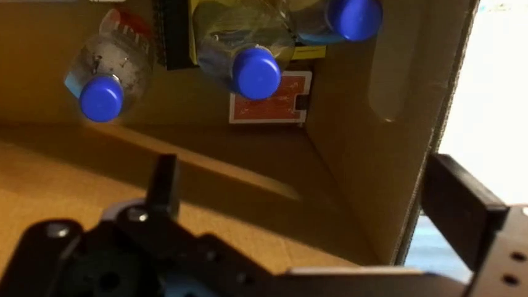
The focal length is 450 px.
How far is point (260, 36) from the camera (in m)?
0.34
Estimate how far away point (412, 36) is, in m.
0.29
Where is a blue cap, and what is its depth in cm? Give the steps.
Pixel: (256, 70)
Edge pixels: (256, 47), (256, 99)
Apparent span = 99 - 47 = 52 px
Physical span ≈ 3.4 cm
Depth = focal length * physical span / apparent span = 450 * 3.4 / 52 = 29.4 cm
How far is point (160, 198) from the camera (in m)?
0.13
